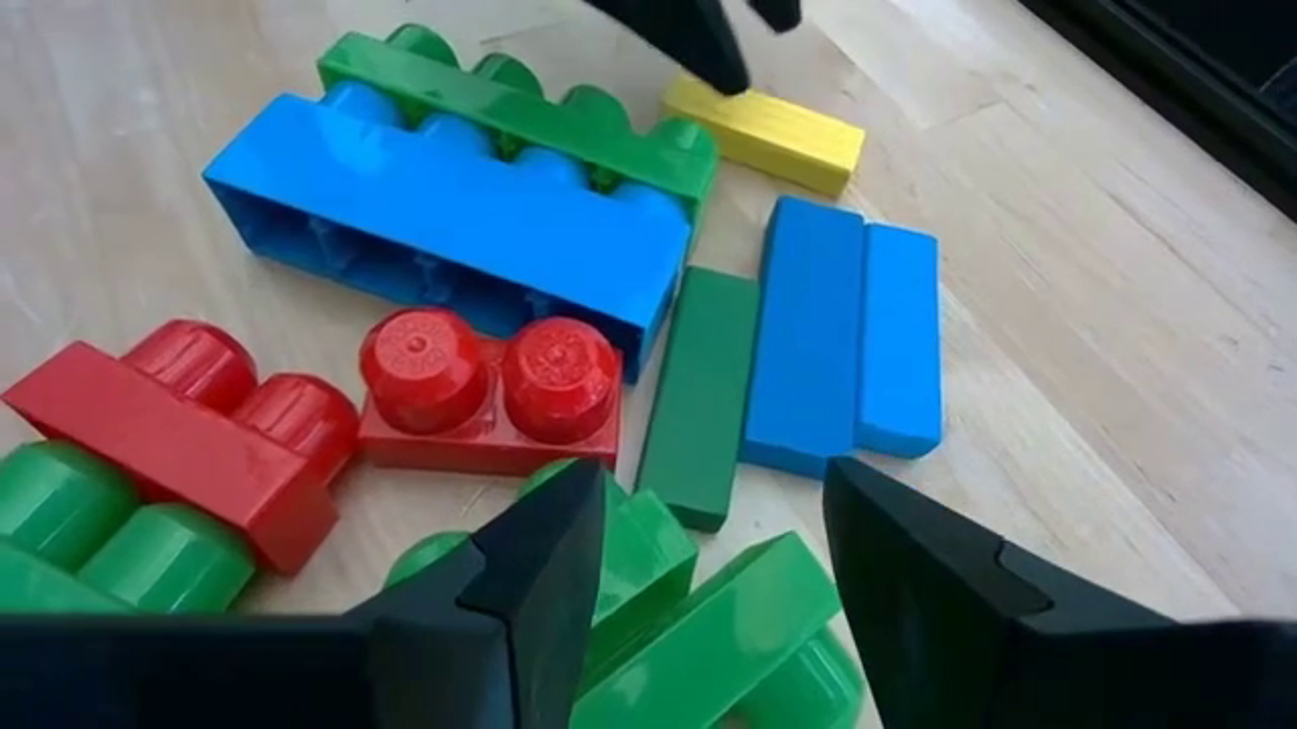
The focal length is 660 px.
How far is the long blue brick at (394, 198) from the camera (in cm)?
18.0
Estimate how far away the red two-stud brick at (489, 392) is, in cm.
16.6
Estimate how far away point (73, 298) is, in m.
0.19
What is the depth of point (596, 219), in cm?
18.1
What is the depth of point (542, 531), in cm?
7.7
